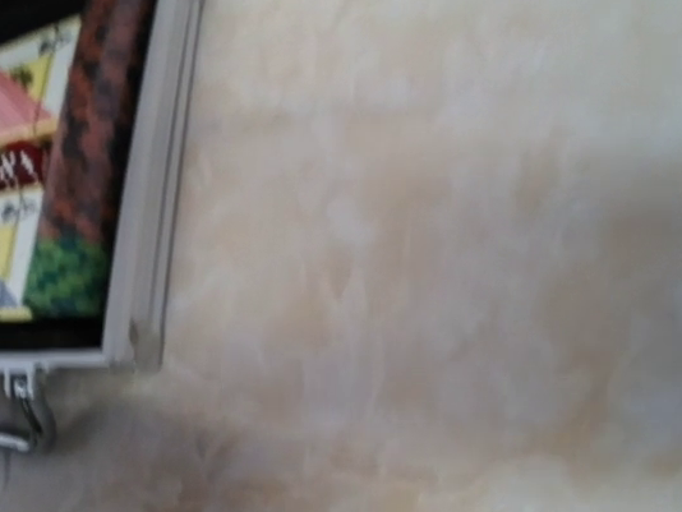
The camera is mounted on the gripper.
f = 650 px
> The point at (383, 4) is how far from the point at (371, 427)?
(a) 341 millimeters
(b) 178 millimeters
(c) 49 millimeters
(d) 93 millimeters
(b) 178 millimeters
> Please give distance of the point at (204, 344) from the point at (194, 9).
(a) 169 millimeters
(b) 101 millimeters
(a) 169 millimeters
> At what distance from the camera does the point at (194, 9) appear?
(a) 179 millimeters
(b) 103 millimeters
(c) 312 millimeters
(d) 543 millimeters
(c) 312 millimeters
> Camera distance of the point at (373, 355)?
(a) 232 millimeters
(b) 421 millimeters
(a) 232 millimeters
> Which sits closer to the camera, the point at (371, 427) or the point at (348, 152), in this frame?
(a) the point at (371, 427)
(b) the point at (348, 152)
(a) the point at (371, 427)
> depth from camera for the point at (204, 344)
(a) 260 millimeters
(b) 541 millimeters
(a) 260 millimeters
